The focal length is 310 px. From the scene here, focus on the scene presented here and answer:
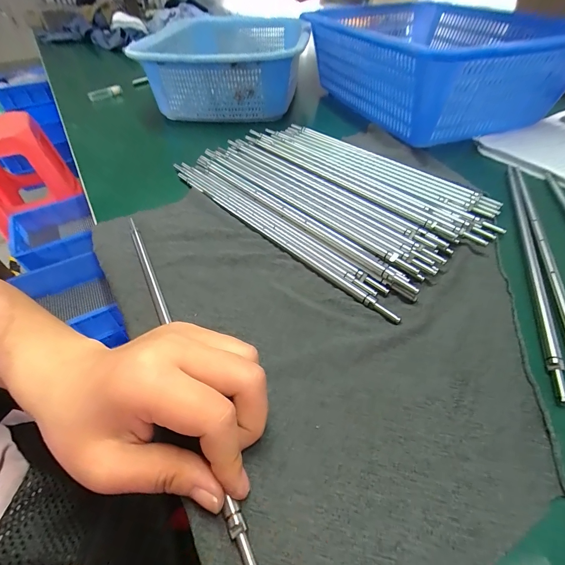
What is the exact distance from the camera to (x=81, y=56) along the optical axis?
2.602ft

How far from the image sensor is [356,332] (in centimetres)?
20.9

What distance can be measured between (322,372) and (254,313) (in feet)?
0.214

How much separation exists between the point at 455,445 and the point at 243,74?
43.5 cm

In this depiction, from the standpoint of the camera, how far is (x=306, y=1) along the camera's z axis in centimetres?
83.6

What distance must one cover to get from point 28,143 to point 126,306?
127.4 centimetres

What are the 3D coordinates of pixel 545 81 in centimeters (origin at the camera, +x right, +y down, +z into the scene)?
(30.0, -22.9, 35.8)

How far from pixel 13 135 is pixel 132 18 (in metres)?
0.665

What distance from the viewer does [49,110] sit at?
1.408 meters

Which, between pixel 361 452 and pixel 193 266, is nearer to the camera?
pixel 361 452

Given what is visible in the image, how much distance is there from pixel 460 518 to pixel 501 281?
0.546 feet

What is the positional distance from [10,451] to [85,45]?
946 millimetres

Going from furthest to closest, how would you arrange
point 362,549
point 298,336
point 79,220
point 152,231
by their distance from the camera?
point 79,220 > point 152,231 > point 298,336 > point 362,549

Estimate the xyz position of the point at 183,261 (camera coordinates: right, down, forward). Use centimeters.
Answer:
(-8.2, -1.7, 25.9)

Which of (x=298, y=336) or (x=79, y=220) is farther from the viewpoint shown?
(x=79, y=220)

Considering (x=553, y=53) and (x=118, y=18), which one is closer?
(x=553, y=53)

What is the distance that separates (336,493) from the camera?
0.147m

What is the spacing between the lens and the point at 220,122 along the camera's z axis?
0.454m

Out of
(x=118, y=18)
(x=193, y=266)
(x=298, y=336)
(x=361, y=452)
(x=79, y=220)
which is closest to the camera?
(x=361, y=452)

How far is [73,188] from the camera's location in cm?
130.1

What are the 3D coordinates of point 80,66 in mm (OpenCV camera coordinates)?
(-513, -547, 795)

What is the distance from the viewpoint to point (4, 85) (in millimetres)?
1370

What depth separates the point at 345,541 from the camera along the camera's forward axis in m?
0.135
